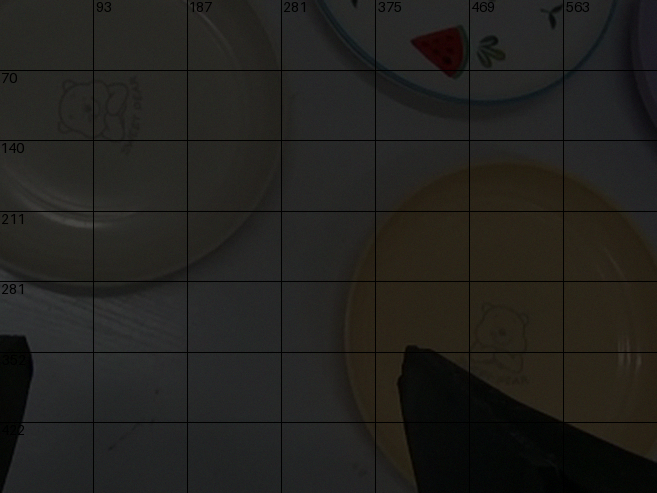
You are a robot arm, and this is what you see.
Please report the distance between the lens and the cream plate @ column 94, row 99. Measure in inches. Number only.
14.4
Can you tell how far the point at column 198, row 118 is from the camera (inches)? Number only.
15.0
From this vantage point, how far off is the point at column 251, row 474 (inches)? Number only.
14.1
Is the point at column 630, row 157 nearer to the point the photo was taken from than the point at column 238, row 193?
no
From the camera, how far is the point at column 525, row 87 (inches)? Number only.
17.5
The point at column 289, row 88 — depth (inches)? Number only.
15.8
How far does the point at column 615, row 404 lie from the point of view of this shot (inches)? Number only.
16.4
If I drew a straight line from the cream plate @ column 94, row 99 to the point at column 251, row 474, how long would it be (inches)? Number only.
8.6
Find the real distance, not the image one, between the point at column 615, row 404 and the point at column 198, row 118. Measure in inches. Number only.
11.4
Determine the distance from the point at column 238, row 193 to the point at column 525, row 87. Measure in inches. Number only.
7.6
